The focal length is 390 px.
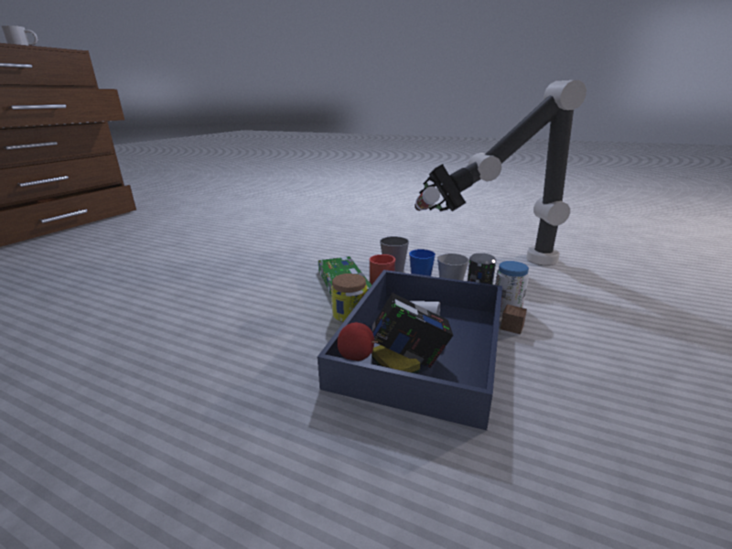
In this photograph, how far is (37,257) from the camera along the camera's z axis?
1348 millimetres

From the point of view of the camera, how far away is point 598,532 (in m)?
0.484

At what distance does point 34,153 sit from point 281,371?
148.2 centimetres

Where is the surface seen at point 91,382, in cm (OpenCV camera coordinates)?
(-52.8, 20.8, 75.0)

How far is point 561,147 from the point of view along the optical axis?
110.3cm

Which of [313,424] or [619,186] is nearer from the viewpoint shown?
[313,424]

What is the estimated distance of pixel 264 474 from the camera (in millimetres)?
564

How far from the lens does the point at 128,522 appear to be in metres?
0.503

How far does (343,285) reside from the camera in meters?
0.906

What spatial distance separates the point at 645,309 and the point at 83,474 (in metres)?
1.204

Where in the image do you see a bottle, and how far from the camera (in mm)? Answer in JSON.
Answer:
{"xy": [426, 199], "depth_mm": 1079}

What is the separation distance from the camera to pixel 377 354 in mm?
779

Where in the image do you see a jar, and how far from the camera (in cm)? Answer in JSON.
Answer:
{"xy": [512, 283], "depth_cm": 93.1}

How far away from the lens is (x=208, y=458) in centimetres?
58.9

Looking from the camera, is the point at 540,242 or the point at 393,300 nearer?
the point at 393,300

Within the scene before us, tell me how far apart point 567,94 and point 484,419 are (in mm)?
886

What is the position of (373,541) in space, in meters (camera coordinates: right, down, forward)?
(0.010, 0.327, 0.478)

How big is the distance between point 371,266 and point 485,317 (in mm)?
329

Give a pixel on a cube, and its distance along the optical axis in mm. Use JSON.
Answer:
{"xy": [513, 318], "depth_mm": 878}

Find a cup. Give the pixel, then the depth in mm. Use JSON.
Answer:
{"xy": [395, 251], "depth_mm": 1142}
